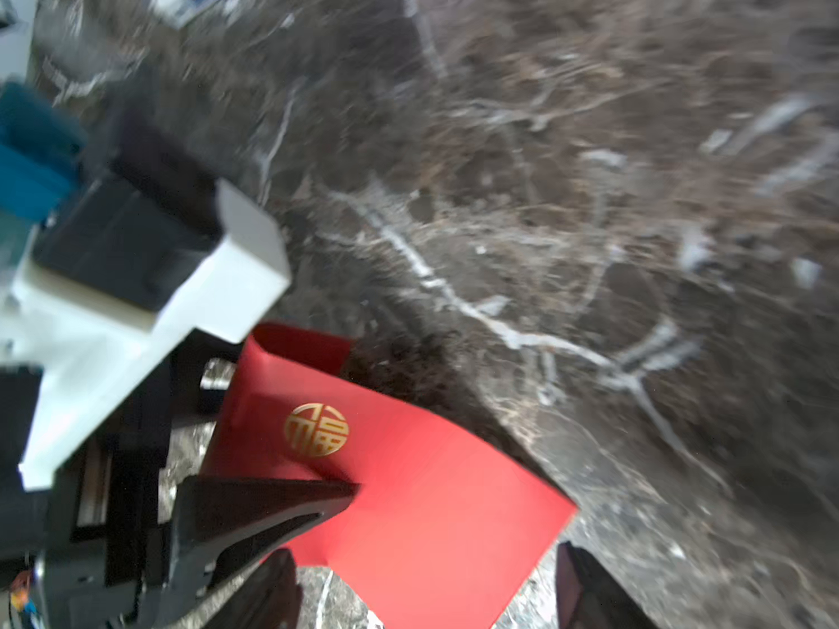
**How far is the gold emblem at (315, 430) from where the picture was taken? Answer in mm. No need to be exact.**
157 mm

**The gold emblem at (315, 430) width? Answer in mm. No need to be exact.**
25 mm

